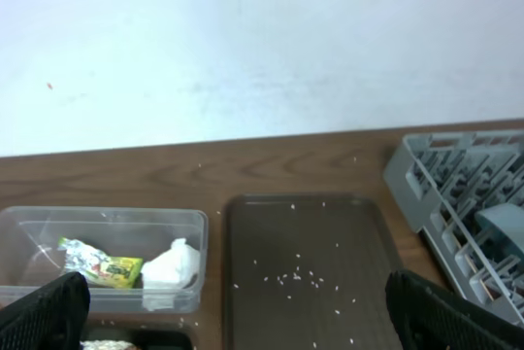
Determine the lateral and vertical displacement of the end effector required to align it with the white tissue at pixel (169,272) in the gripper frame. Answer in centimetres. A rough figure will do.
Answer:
Left: 11 centimetres and down: 28 centimetres.
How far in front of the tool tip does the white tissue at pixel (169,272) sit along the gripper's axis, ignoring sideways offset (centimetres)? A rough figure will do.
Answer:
About 30 centimetres.
